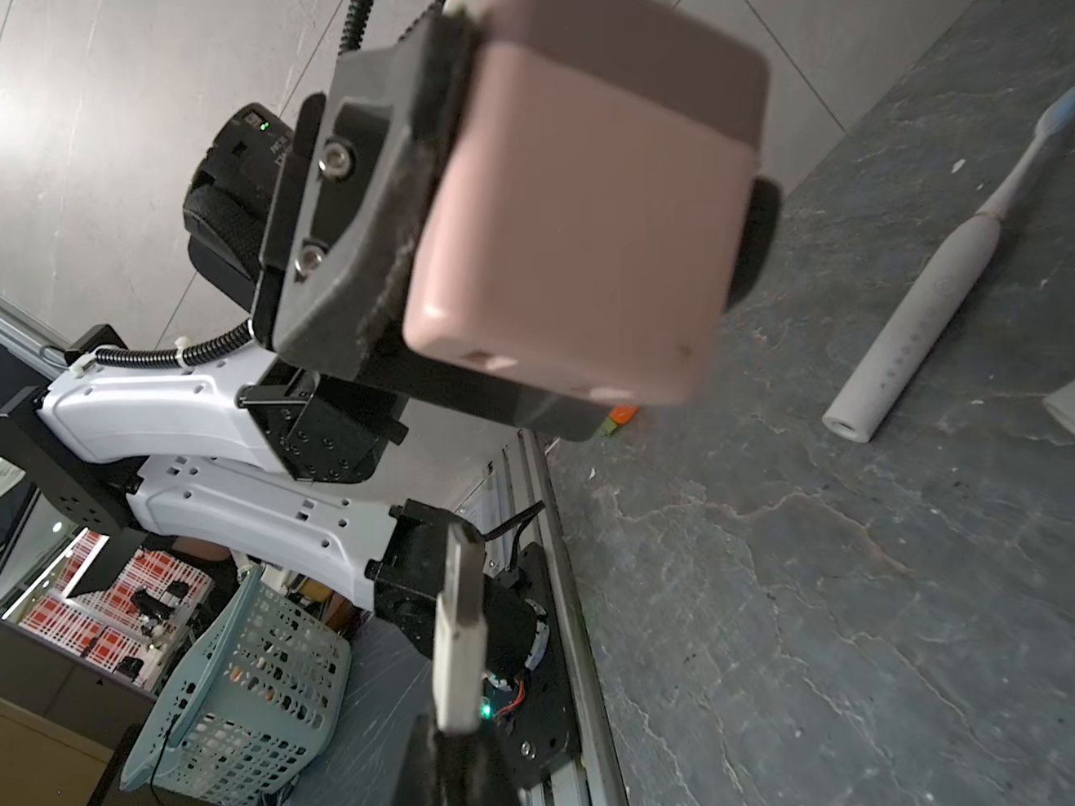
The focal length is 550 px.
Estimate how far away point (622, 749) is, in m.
0.327
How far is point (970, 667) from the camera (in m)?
0.216
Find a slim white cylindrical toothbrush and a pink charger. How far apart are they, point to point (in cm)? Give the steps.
Slim white cylindrical toothbrush: pixel (957, 263), depth ≈ 29.9 cm
Pink charger: pixel (577, 253), depth ≈ 6.6 cm
Gap across the image ≈ 26.7 cm
Depth gap = 29.9 − 6.6 = 23.3 cm
Distance = √(gap across the image² + depth gap²) = √(26.7² + 23.3²) = 35.4 cm
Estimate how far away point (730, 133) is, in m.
0.068
